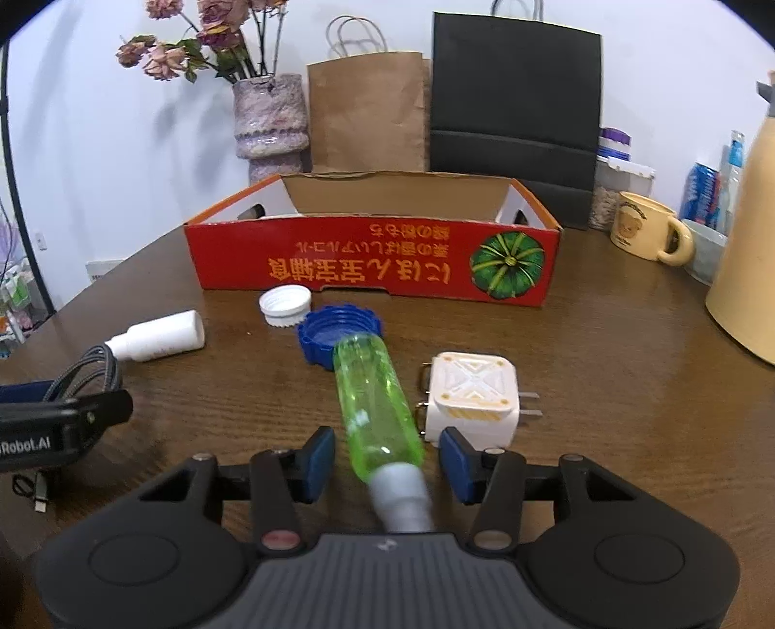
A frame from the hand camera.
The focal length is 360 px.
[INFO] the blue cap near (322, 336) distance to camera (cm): 22.9
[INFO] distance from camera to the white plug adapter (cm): 15.8
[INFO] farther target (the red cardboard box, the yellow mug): yellow mug
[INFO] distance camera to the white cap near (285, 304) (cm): 26.0
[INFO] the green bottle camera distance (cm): 14.0
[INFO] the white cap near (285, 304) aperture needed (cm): 3.9
